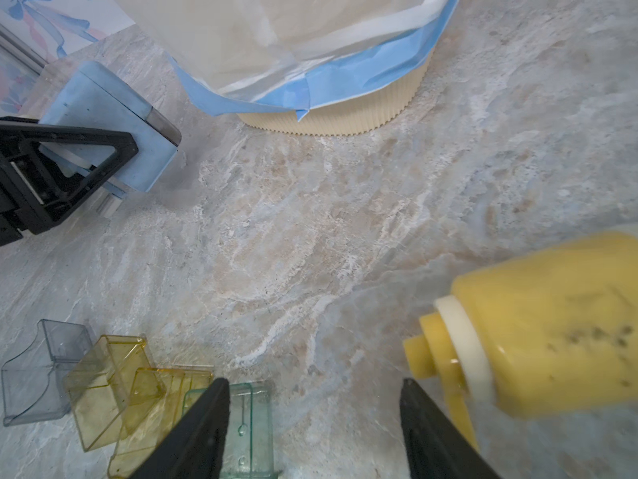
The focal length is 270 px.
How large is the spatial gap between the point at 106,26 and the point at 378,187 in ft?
2.229

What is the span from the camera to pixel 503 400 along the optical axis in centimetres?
8.5

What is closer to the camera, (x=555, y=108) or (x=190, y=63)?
(x=190, y=63)

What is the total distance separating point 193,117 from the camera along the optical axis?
0.329 m

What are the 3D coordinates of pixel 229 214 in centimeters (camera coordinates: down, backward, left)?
(-2.2, -25.2, 8.4)

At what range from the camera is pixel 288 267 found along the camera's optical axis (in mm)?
211

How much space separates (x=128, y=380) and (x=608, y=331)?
291 millimetres

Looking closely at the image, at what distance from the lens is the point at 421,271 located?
17.7 centimetres

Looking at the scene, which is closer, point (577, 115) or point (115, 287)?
point (577, 115)

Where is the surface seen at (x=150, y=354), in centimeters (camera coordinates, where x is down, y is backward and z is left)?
(9.1, -22.7, 14.3)

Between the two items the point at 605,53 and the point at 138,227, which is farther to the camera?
the point at 138,227

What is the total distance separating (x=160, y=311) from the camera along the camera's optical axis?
9.45 inches

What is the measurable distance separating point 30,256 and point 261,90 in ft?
1.294

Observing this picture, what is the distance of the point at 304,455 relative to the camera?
0.162 meters

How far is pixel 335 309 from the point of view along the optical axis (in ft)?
0.614

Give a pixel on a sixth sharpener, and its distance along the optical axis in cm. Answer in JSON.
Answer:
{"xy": [574, 331], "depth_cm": 7.6}

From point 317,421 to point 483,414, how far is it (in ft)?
0.307

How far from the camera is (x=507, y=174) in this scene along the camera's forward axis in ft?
0.589
